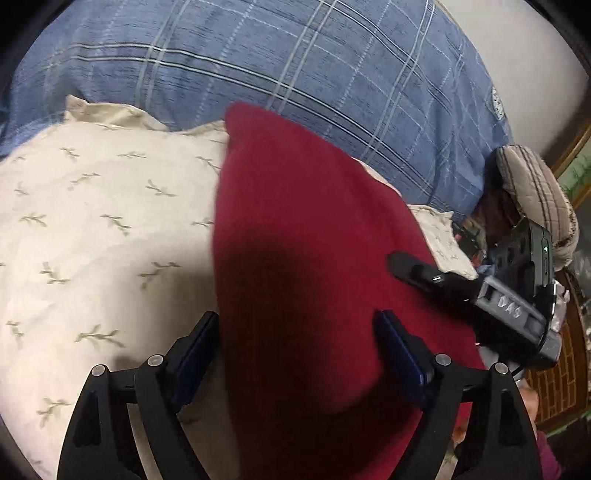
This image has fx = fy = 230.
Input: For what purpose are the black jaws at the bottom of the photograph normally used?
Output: They are normally used to grasp and hold objects.
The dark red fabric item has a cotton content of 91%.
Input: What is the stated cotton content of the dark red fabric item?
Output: 91% cotton
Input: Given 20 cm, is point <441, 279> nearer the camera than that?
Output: yes
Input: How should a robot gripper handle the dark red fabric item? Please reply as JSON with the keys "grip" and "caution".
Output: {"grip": "gentle pinch on a fold of the fabric", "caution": "lift slowly to avoid snagging or dragging the neighbouring fabrics"}
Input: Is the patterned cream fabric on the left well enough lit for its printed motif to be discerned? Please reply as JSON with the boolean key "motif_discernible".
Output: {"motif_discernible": true}
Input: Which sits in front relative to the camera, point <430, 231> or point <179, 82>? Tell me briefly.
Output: Point <179, 82>, it seems.
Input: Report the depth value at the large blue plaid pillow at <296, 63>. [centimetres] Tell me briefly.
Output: About 21 cm.
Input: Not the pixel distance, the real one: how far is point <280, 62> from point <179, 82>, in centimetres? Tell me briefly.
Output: I'd say 12 cm.
